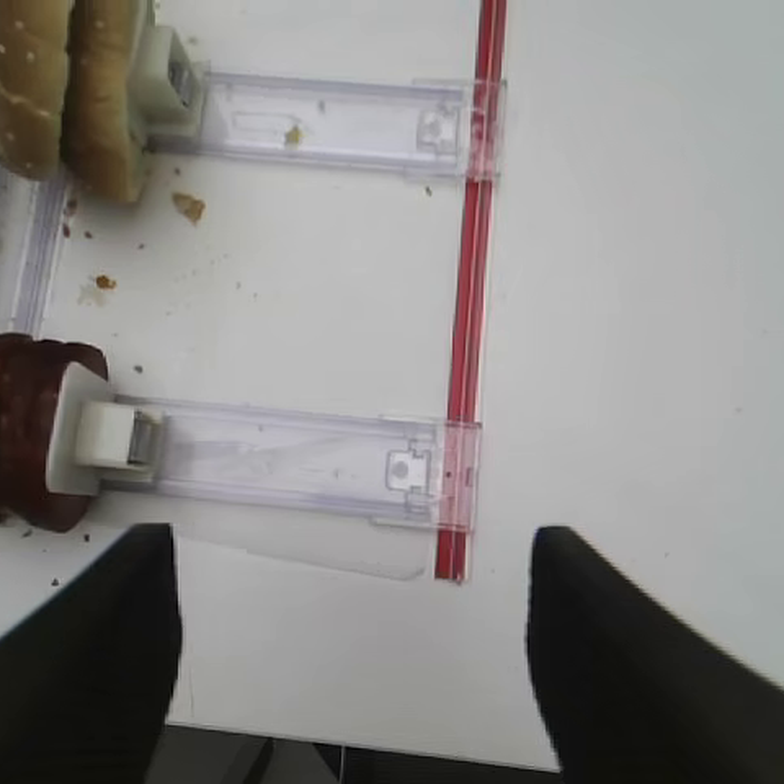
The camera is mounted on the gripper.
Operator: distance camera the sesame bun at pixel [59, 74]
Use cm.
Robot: 22.3
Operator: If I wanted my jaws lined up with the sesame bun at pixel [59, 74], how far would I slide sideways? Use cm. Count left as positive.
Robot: 8.1
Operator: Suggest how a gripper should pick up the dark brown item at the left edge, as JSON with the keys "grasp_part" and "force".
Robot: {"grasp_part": "the white block attached to its side", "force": "gentle"}
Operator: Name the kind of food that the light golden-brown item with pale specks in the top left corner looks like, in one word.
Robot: bread
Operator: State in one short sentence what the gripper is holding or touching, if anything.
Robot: The gripper's dark fingers are open with nothing held between them.
